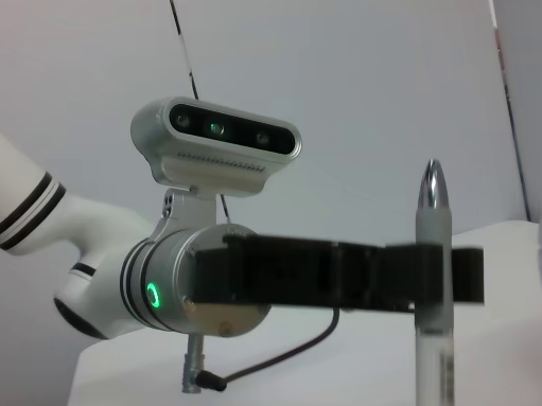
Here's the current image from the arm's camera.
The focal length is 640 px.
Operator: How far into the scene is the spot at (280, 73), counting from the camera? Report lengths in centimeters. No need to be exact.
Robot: 79 cm or so.
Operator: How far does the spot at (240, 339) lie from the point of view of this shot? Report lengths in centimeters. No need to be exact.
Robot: 67 cm or so.
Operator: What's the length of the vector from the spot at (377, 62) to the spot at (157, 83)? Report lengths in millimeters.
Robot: Best guess: 272 mm.
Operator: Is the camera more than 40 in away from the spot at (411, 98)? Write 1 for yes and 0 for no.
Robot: 0
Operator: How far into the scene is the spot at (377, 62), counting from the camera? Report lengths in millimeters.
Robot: I'd say 802 mm.
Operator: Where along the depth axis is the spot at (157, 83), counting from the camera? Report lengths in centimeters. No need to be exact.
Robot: The spot at (157, 83) sits about 77 cm away.
